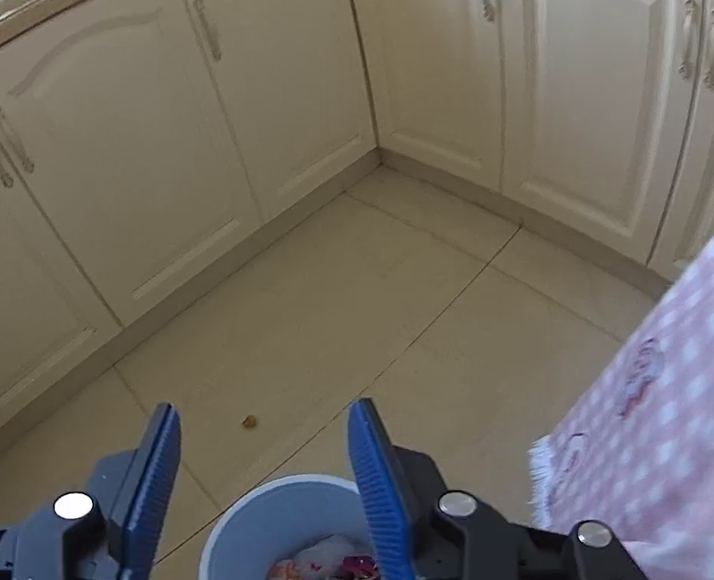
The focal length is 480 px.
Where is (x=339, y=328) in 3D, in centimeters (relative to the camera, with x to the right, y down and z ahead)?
(-3.7, 8.4, 104.3)

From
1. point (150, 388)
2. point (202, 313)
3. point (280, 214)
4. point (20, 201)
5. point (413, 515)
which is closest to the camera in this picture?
point (413, 515)

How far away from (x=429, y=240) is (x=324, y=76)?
1.590ft

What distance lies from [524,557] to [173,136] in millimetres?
965

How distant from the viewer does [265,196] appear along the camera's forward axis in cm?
114.4

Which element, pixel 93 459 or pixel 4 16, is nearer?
pixel 4 16

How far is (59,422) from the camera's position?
92.9 centimetres

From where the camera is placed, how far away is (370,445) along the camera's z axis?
0.10 meters

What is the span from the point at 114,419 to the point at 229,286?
1.431 feet

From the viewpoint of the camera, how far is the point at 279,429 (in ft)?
2.92

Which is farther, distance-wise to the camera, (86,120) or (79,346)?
(79,346)

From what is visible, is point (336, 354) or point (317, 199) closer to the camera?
point (336, 354)

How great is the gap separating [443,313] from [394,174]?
53.9 cm

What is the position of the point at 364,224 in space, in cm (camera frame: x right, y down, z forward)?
(2.2, -17.4, 126.5)

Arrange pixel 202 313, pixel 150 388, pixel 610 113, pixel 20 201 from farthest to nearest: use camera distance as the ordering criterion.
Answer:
pixel 202 313 > pixel 150 388 > pixel 610 113 > pixel 20 201

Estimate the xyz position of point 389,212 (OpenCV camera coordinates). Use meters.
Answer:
(0.092, -0.208, 1.288)

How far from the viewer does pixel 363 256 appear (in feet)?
3.89

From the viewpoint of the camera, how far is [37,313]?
0.81 metres

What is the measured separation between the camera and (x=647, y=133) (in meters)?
0.76

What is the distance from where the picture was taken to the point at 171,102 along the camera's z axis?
2.731 ft

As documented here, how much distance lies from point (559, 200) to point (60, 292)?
1.11 meters

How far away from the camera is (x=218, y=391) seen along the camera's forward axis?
96.3 cm

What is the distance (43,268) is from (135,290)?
0.23m
